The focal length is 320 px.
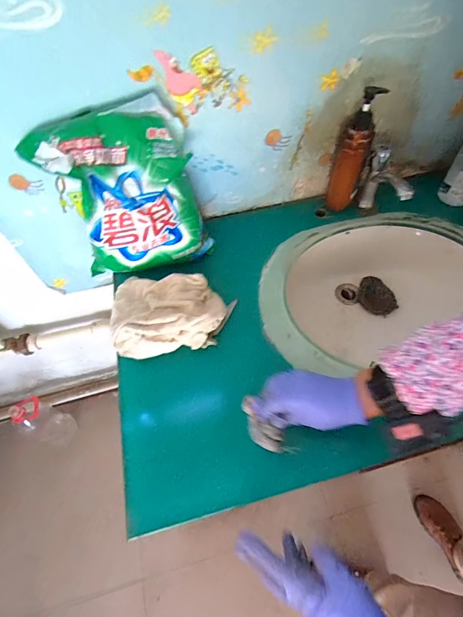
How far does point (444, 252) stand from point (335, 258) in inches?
8.51

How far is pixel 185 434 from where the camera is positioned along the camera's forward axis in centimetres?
47.3

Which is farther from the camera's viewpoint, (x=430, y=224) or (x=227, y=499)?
(x=430, y=224)

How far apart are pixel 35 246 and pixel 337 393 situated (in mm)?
622

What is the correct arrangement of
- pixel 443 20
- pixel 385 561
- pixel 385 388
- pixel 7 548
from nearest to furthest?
1. pixel 385 388
2. pixel 443 20
3. pixel 385 561
4. pixel 7 548

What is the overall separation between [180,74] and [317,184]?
0.350 meters

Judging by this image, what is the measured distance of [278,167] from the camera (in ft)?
2.102

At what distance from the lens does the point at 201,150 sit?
1.887ft

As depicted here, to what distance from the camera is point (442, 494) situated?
3.403 ft

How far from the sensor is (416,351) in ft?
1.196

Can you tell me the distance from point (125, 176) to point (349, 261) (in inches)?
19.73

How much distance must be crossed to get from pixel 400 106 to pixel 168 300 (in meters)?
0.544

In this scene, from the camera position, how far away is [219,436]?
472 millimetres

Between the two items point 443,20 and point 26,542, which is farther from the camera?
point 26,542

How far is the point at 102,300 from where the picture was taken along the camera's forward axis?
879 millimetres

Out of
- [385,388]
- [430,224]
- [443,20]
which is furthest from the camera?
[430,224]

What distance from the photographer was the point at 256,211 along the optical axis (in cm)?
70.5

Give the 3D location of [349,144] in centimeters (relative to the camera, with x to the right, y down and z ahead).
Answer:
(20.9, -29.0, 56.2)

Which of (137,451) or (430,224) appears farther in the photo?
(430,224)

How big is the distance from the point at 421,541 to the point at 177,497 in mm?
960

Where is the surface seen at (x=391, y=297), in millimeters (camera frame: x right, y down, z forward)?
(357, -26, 716)

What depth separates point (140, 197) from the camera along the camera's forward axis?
0.505m

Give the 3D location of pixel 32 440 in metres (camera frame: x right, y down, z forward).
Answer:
(-0.750, 0.499, 1.241)
